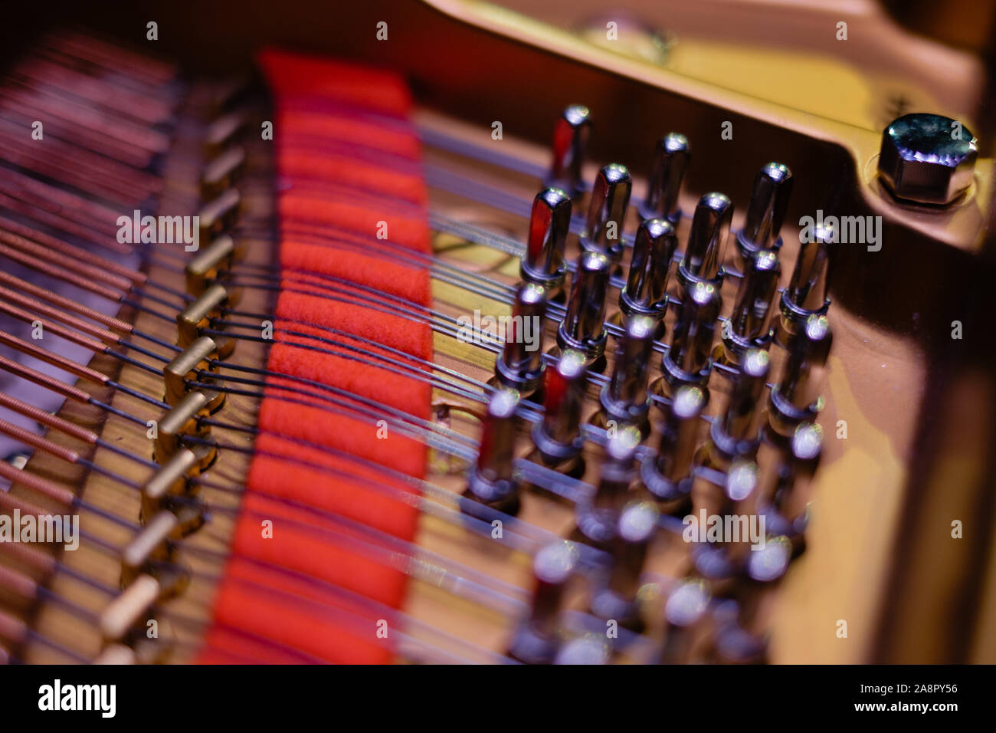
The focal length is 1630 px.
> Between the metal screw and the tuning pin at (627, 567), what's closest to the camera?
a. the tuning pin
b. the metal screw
a
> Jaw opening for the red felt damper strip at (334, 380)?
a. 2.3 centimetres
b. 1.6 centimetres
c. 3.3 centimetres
c
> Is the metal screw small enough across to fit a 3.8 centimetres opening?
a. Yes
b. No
a
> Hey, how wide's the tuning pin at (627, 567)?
0.6 centimetres.
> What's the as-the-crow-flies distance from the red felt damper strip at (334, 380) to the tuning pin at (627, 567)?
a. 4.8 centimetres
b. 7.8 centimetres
b
